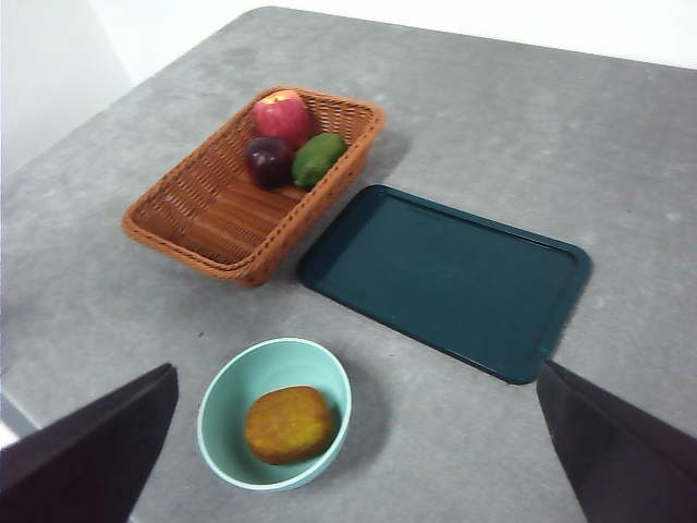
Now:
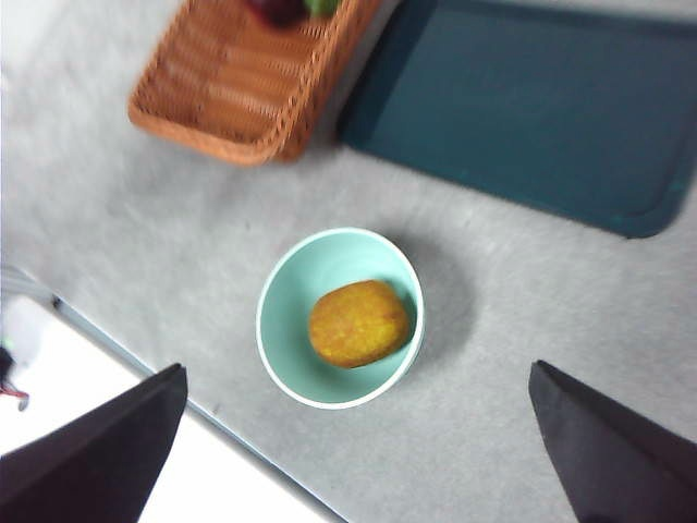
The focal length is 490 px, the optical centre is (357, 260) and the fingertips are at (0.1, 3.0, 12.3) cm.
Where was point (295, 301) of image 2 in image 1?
[236, 398]
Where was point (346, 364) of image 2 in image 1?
[273, 457]
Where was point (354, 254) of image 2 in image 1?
[298, 363]
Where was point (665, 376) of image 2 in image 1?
[531, 494]
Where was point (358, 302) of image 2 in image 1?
[295, 401]
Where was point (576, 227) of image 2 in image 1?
[472, 370]
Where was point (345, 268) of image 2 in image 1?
[286, 376]
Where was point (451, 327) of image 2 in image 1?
[367, 440]
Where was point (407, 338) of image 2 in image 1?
[329, 443]
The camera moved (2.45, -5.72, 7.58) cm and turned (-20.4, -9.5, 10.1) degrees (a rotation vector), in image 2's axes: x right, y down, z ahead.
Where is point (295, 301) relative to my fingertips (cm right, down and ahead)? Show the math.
Match in image 1: (236, 398)
Lens distortion: small
Corrected for the turn = (236, 398) rotated by (20.4, 9.5, -10.1) degrees = (332, 230)
Shift in y = 230 - 301 = -71 px
Pixels from centre = 230 - 260 = -30 px
Depth = (focal length * move down - pixels from centre * move ahead) / shift = (490 * (-5.72) - (-30) * 7.58) / (-71) = (-2802.8 - (-227.4)) / (-71) = -2575.4 / (-71) = 36.3 cm
Right of the camera = (x - centre x) * depth / focal length = (295 - 357) * 36.3 / 490 = -4.6 cm
Down from the camera = (y - centre y) * depth / focal length = (301 - 260) * 36.3 / 490 = 3.0 cm
From the fingertips = (right, down, depth) - fingertips = (-4.6, 3.0, 36.3) - (0.1, 3.0, 12.3) = (-4.7, 0.0, 24.0) cm
Between the fingers? no
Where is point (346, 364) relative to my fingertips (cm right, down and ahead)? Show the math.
Match in image 1: (273, 457)
Lens distortion: small
Corrected for the turn = (273, 457) rotated by (20.4, 9.5, -10.1) degrees = (377, 276)
Shift in y = 276 - 364 = -88 px
Pixels from centre = 276 - 260 = 16 px
Depth = (focal length * move down - pixels from centre * move ahead) / shift = (490 * (-5.72) - 16 * 7.58) / (-88) = (-2802.8 - 121.28) / (-88) = -2924.08 / (-88) = 33.2 cm
Right of the camera = (x - centre x) * depth / focal length = (346 - 357) * 33.2 / 490 = -0.7 cm
Down from the camera = (y - centre y) * depth / focal length = (364 - 260) * 33.2 / 490 = 7.0 cm
From the fingertips = (right, down, depth) - fingertips = (-0.7, 7.0, 33.2) - (0.1, 3.0, 12.3) = (-0.8, 4.0, 20.9) cm
Between the fingers? no
